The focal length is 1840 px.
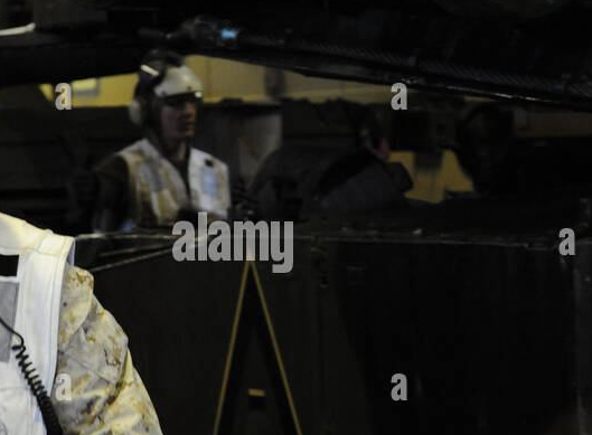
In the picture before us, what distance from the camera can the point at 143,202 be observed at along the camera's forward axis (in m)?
7.61

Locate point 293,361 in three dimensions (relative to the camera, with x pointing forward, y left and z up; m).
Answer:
(5.45, 0.01, -0.43)

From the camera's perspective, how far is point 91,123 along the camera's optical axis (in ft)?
32.8

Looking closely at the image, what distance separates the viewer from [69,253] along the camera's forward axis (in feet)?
10.4

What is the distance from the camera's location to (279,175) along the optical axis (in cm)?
608

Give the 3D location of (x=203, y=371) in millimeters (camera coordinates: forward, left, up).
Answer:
(5806, 294, -489)

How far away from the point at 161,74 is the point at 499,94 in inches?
116

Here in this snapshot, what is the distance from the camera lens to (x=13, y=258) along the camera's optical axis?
3116mm

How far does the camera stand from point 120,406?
3.10 metres

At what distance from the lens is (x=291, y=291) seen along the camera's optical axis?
5444 mm

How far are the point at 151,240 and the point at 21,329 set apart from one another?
296 centimetres

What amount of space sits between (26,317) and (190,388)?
9.27ft

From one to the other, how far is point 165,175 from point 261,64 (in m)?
1.96

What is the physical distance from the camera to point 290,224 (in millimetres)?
5569

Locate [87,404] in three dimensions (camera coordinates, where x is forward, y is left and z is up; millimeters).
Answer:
(3090, 352, -316)

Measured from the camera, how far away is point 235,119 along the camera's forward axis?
1006 cm
